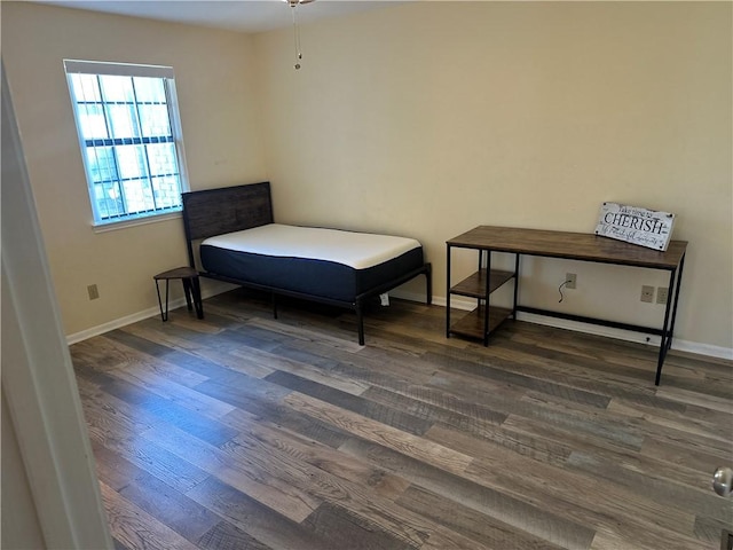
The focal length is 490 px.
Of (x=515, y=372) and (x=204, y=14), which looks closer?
(x=515, y=372)

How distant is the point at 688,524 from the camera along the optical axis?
72.4 inches

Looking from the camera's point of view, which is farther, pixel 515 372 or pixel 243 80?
pixel 243 80

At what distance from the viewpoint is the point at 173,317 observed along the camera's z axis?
415 cm

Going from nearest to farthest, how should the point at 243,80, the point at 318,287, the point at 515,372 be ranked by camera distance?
the point at 515,372, the point at 318,287, the point at 243,80

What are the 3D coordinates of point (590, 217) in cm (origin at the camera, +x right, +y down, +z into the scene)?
(151, -39, 328)

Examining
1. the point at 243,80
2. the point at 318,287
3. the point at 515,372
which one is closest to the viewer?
the point at 515,372

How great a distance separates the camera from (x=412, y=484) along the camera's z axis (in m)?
2.10

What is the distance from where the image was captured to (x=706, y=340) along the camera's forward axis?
3.07 meters

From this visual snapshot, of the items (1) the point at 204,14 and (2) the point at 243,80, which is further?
(2) the point at 243,80

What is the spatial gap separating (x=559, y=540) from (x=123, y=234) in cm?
367

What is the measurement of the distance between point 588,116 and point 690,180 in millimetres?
722

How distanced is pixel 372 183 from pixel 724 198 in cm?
251

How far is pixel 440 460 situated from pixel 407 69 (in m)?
2.92

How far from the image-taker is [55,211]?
3506 mm

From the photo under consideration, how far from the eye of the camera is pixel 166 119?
414 centimetres

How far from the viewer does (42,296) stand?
1.71 ft

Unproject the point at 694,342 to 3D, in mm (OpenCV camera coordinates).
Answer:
(2096, 428, 3109)

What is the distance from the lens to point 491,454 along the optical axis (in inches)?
89.0

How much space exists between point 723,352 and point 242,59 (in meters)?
4.48

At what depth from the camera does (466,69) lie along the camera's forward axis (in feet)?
11.6

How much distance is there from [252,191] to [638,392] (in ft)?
12.1

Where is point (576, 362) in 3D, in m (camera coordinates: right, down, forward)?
(1.32, 0.55, 3.07)
